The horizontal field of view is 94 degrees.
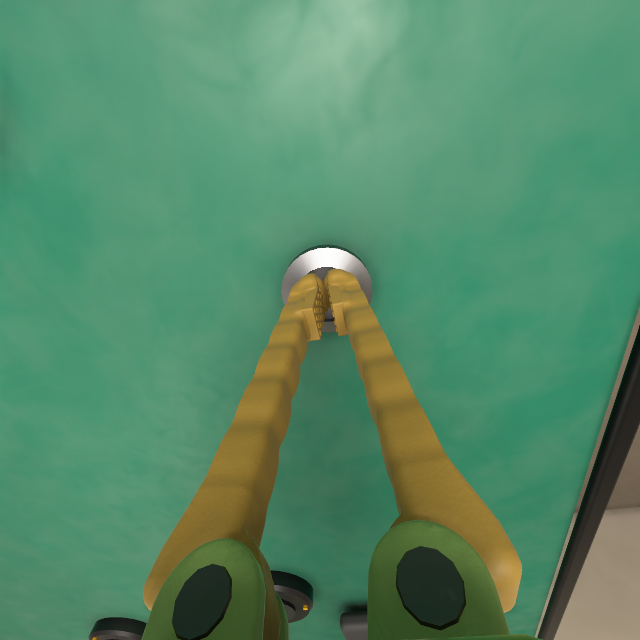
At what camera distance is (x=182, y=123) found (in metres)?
0.148

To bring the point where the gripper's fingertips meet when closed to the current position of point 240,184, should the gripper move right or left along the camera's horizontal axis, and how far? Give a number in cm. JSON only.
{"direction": "left", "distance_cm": 4.7}

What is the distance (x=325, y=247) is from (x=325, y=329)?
53mm

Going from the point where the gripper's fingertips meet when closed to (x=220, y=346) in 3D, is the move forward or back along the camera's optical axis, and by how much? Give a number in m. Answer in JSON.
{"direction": "forward", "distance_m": 0.038}

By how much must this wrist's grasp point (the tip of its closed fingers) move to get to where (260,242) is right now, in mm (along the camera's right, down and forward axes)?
(-39, -31, 3)

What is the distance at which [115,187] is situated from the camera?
0.535ft

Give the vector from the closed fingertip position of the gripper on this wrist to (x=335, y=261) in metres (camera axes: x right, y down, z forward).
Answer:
(0.005, -0.018, -0.004)

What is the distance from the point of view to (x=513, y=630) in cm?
43.7

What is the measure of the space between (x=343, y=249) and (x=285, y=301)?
48mm

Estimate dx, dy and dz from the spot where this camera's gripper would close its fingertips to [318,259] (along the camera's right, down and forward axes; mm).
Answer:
(-5, -19, -3)

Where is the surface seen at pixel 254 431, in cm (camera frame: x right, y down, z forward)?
(-1.8, 3.0, 7.9)

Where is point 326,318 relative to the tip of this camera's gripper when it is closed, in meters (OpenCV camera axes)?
(0.001, 0.015, 0.017)

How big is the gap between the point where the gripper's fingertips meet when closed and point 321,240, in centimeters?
3.2

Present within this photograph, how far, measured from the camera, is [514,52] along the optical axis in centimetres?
13.3

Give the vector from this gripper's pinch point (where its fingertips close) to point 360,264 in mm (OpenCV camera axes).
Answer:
(20, -17, -1)

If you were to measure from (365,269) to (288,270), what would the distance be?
0.149ft

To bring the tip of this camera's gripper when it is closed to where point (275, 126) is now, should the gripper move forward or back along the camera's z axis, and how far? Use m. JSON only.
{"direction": "back", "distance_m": 0.025}

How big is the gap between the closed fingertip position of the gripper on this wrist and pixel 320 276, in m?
0.012

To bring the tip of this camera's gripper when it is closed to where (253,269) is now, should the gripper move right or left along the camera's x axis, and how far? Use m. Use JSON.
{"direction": "left", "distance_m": 0.045}

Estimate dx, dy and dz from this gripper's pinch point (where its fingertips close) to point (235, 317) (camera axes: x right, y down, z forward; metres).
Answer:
(-0.061, 0.014, 0.027)
